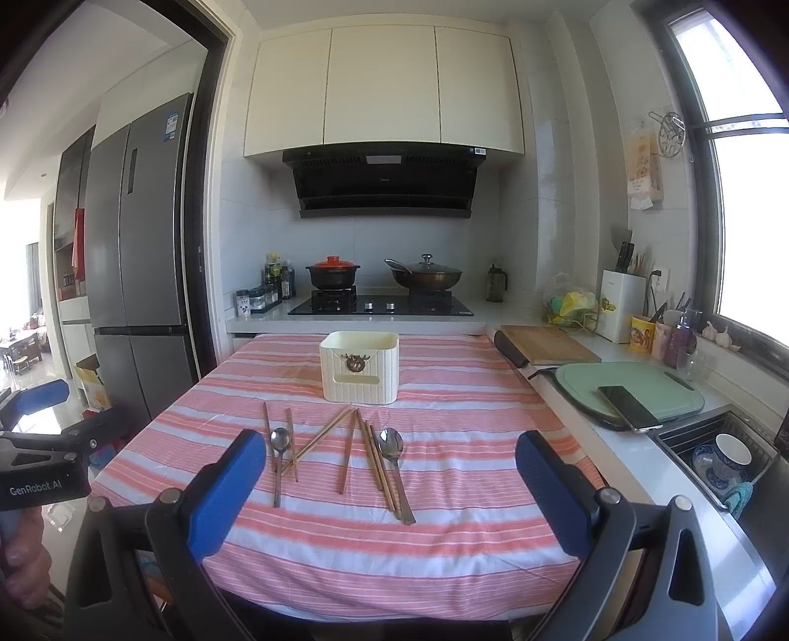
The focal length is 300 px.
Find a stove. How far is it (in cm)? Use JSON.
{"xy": [343, 301], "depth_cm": 132.7}
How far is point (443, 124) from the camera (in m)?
1.035
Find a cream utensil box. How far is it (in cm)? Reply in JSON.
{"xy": [360, 364], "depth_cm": 61.2}
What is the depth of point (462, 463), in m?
0.452
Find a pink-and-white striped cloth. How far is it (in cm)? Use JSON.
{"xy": [481, 552], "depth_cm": 28.3}
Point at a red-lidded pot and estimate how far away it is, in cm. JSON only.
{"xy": [333, 272], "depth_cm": 128.3}
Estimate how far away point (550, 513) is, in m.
0.077
